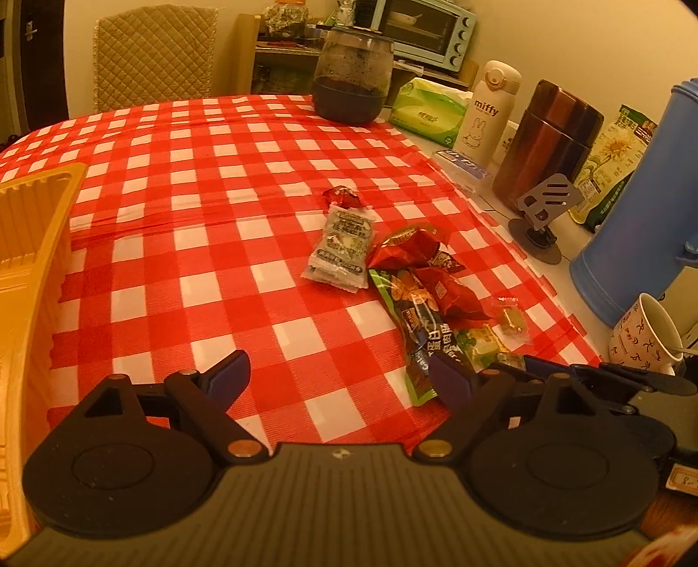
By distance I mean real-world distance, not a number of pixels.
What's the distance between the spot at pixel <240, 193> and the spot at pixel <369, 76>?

30.8 cm

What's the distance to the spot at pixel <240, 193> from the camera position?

30.7 cm

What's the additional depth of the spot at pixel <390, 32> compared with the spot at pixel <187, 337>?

76.4 cm

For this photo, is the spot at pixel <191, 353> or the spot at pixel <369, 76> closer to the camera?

The spot at pixel <191, 353>

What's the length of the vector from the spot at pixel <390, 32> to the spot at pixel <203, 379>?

129.1 cm

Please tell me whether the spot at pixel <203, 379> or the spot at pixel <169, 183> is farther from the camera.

The spot at pixel <169, 183>

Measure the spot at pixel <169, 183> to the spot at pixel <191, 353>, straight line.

20.4 cm

